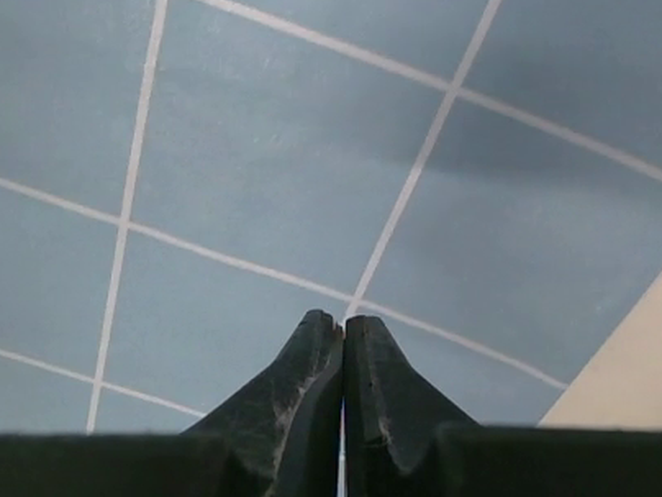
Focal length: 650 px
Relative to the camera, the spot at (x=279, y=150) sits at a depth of 20 cm.
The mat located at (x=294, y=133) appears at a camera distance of 20 cm.
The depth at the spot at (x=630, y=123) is 19 cm.
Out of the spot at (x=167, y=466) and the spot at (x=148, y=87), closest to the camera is the spot at (x=167, y=466).
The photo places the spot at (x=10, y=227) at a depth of 22 cm.
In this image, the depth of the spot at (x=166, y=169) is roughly 21 cm.
